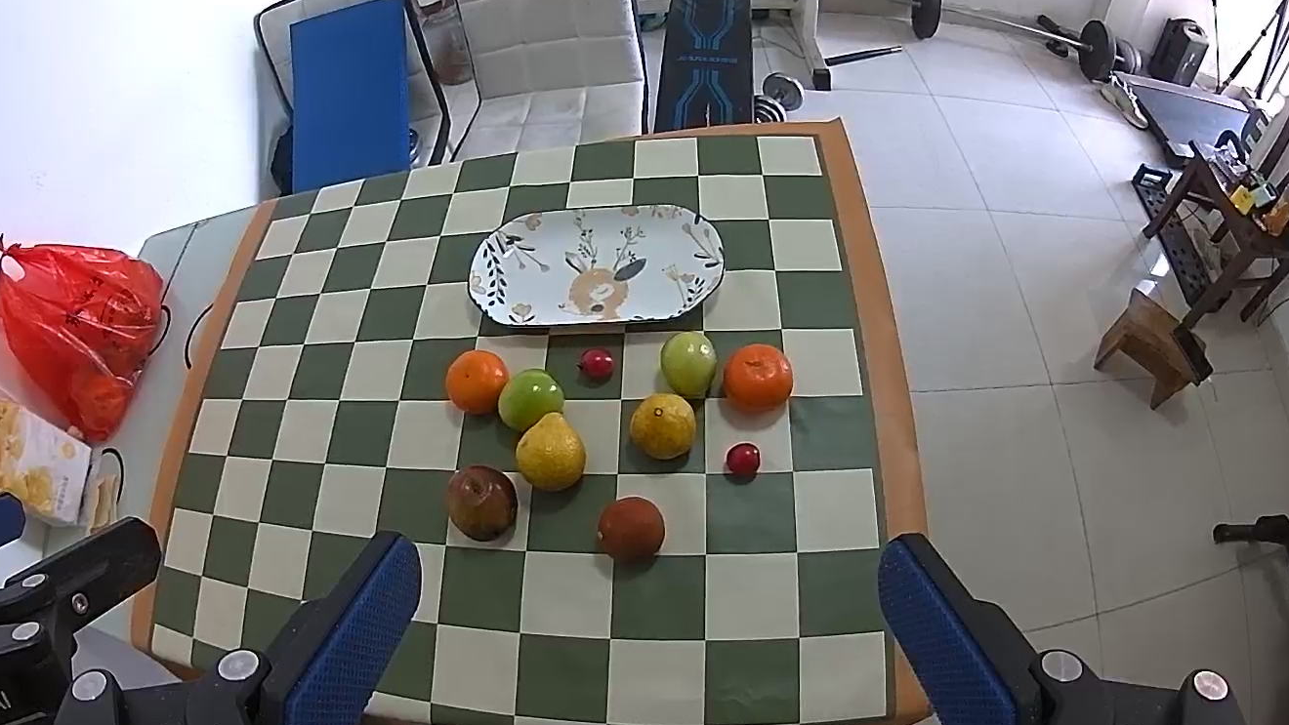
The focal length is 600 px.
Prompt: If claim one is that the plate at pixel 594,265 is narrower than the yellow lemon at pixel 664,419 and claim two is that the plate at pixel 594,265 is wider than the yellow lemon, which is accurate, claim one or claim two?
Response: Claim two

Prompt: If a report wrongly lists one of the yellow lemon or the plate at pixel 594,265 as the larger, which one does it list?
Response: The yellow lemon

